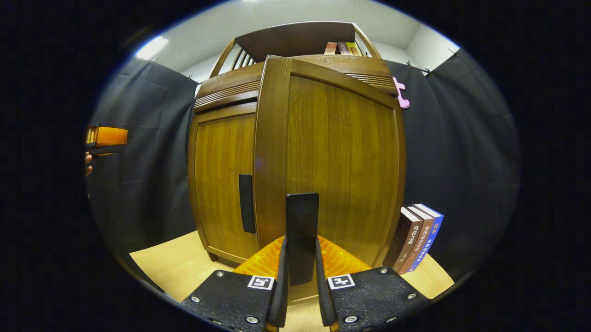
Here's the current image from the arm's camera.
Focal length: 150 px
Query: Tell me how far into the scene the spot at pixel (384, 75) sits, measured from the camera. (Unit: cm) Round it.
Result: Approx. 24 centimetres.
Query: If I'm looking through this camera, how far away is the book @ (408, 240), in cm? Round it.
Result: Approx. 29 centimetres.
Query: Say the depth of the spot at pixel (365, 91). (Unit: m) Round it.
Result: Approx. 0.20 metres.
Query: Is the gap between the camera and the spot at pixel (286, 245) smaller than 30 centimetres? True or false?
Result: True.
